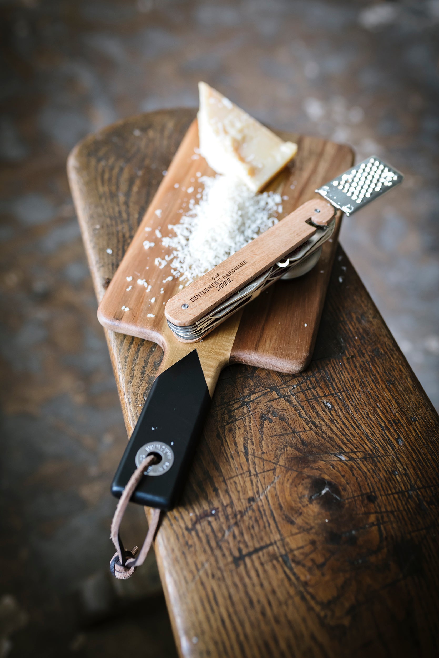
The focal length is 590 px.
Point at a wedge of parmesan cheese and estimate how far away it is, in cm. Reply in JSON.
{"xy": [238, 141], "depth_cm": 46.3}
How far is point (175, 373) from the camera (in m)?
0.357
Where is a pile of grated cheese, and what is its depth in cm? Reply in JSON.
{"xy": [218, 224], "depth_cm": 41.4}
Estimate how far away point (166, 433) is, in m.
0.339
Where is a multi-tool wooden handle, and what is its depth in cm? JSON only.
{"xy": [248, 263], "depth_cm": 36.2}
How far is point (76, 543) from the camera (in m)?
0.577
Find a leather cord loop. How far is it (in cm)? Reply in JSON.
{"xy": [133, 556], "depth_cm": 34.1}
